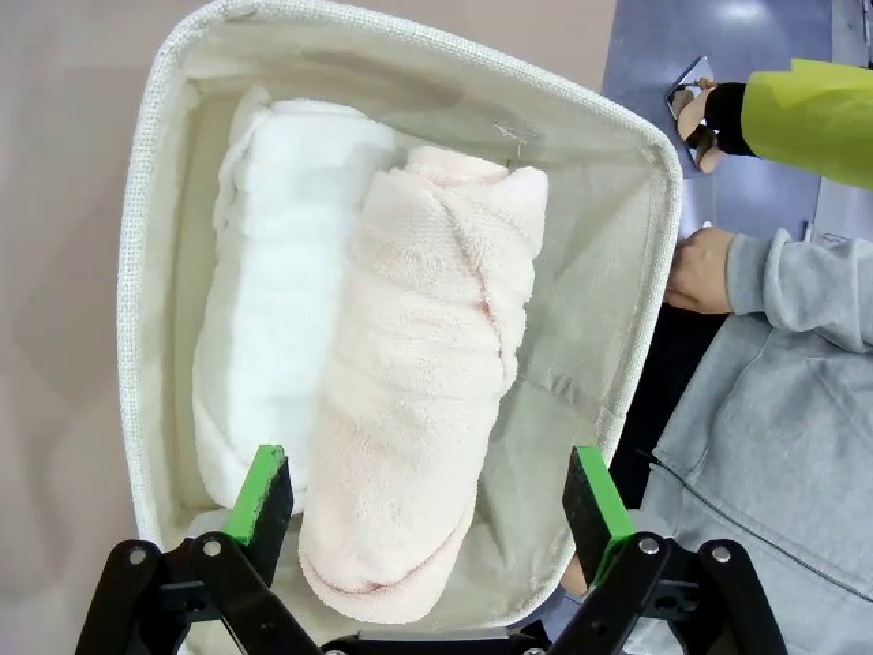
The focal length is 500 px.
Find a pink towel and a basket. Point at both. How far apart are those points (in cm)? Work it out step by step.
Pink towel: at (419, 374), depth ≈ 18.3 cm
Basket: at (444, 89), depth ≈ 19.0 cm
Offset across the image ≈ 11.8 cm
Depth offset = 19.0 - 18.3 = 0.7 cm
Distance = sqrt(offset across the image^2 + depth offset^2) = sqrt(11.8^2 + 0.7^2) = 11.8 cm
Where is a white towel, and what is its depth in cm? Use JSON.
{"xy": [302, 164], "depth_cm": 18.7}
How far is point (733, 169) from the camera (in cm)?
171.0
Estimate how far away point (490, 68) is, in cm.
15.6
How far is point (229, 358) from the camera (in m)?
0.209
